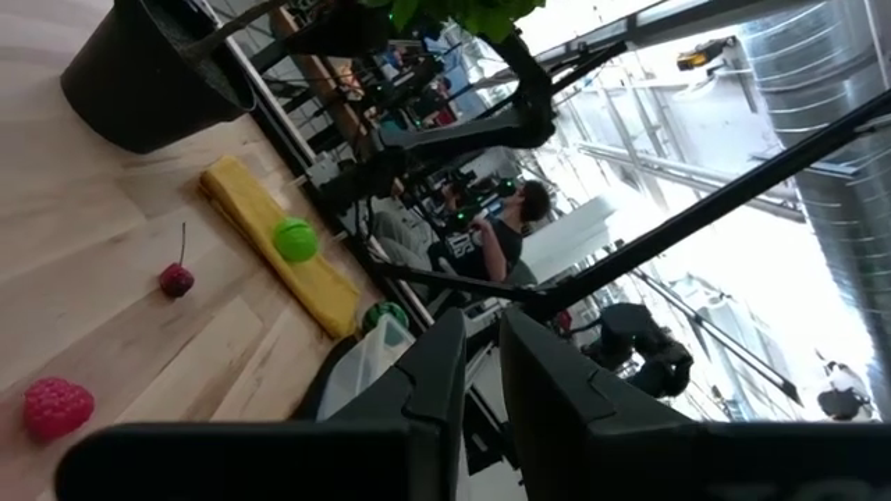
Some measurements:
Pushing the green ball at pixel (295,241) from its left side in the image, would it travel toward the middle or the edge of the photo?
The middle.
After spinning the image half a turn, is the green ball on the right-hand side?
Yes.
After a vertical flip (top swapped with bottom), which half of the image would the raspberry be in, left or right?
Left.
Suppose a half-photo thumbnail must include the raspberry. Which half, right or left, should it show?
Left.
